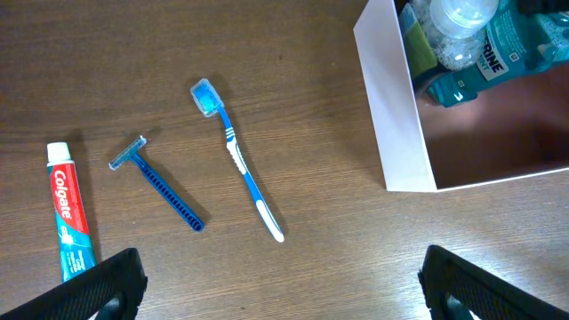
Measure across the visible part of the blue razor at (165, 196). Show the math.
True size ~ 11.2 cm
Endpoints: (124, 149), (196, 231)
Size in pixels = sqrt((196 - 124)**2 + (231 - 149)**2) = 109 px
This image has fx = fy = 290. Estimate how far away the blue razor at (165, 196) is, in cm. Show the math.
Distance from the camera = focal length * true size / size in pixels = 290 * 11.2 / 109 = 29.8 cm
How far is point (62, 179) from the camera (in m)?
0.281
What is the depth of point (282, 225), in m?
0.308
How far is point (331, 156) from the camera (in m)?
0.318
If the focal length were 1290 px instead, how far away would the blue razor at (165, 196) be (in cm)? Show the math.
Distance from the camera = focal length * true size / size in pixels = 1290 * 11.2 / 109 = 132.6 cm
